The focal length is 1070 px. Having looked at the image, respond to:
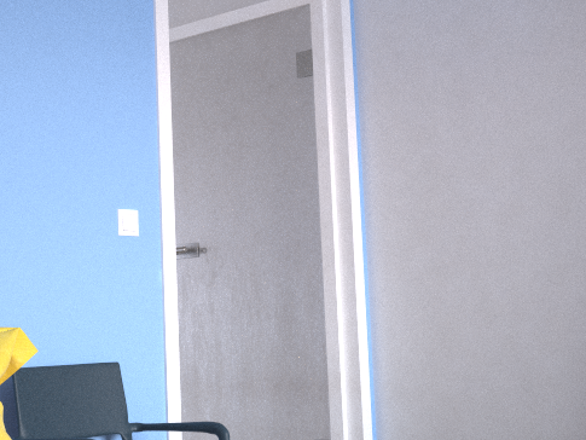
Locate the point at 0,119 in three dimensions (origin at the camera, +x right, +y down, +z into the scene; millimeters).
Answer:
(-809, -280, 2901)

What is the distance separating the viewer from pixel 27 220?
2939mm

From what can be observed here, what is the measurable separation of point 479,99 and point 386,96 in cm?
40

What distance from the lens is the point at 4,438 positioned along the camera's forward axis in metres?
2.00

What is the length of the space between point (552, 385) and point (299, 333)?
1.00 metres

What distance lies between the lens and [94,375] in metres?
3.00

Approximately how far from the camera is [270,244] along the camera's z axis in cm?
428

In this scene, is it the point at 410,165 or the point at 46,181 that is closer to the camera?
the point at 46,181

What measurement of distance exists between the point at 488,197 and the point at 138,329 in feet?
4.44

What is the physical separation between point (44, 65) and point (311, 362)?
1673mm

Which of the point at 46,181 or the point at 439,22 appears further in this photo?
the point at 439,22

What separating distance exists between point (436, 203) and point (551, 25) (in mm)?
735

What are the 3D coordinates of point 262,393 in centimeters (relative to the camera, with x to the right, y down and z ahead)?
(-12, 69, 426)

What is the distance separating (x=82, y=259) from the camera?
3077 mm

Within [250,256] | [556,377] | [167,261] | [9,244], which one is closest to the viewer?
[9,244]

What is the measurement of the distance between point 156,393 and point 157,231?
0.50 meters

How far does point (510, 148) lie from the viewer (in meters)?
3.76

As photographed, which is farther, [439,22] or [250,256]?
[250,256]

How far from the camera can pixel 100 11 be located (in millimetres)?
3222

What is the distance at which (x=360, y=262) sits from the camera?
4083mm

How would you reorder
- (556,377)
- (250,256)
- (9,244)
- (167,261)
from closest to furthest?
(9,244) < (167,261) < (556,377) < (250,256)

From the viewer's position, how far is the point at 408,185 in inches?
159

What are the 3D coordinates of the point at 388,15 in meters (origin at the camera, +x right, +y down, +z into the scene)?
(0.36, -0.78, 4.12)
